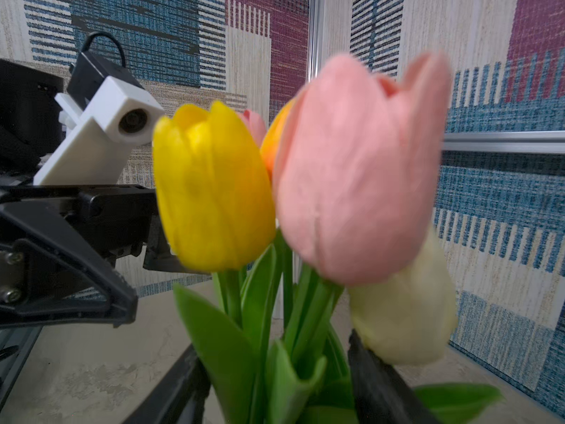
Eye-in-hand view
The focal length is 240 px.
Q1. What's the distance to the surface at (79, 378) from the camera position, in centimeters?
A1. 39.4 cm

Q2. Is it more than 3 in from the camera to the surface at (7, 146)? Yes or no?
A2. yes

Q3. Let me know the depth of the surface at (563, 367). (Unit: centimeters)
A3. 37.8 cm

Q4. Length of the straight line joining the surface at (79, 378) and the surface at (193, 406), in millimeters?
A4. 483 mm

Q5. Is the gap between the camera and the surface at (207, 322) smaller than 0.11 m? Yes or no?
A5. yes

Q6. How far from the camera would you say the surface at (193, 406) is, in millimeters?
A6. 77 mm

